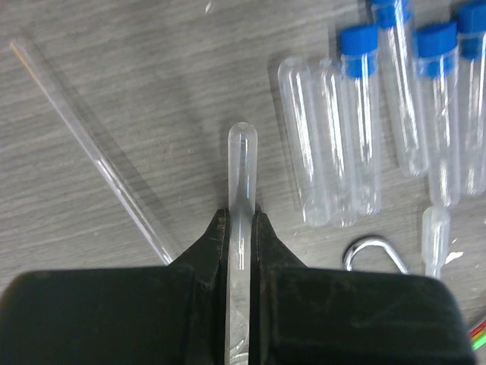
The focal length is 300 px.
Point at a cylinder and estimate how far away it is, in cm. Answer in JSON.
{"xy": [358, 39], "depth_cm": 10.5}
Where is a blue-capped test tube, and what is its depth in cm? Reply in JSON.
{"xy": [437, 60], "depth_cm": 11.0}
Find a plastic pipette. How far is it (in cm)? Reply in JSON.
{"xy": [49, 85], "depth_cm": 11.7}
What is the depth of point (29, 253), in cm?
15.9
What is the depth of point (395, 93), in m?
0.122
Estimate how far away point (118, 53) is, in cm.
11.3
